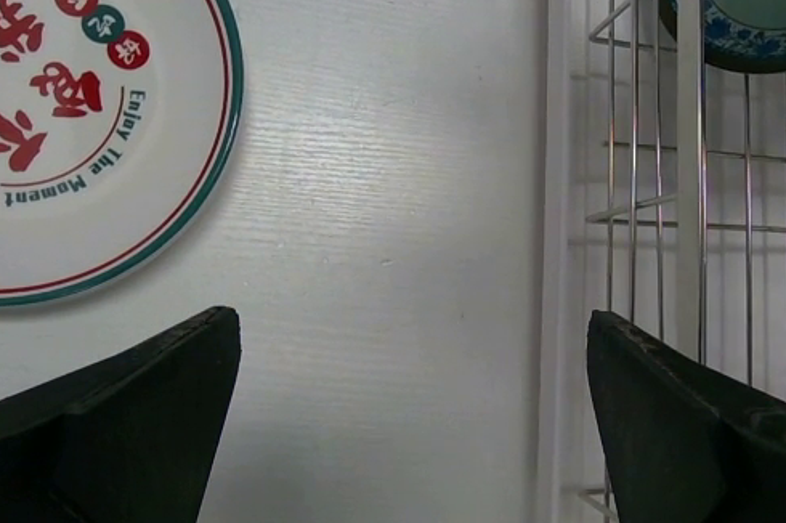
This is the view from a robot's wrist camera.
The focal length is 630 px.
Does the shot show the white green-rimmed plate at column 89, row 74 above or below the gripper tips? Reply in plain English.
The white green-rimmed plate at column 89, row 74 appears above the gripper tips in the shot.

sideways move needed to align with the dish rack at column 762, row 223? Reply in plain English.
The left/right displacement of the dish rack at column 762, row 223 relative to the tool tip is 19.8cm to the right.

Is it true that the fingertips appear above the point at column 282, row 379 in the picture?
Yes.

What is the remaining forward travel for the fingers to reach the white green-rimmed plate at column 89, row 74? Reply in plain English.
The remaining forward travel before the fingers are even with the white green-rimmed plate at column 89, row 74 is 16.3cm.

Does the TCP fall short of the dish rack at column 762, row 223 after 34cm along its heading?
no

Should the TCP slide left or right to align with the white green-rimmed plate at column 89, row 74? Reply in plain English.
With the gripper as reference, the white green-rimmed plate at column 89, row 74 sits to the left.

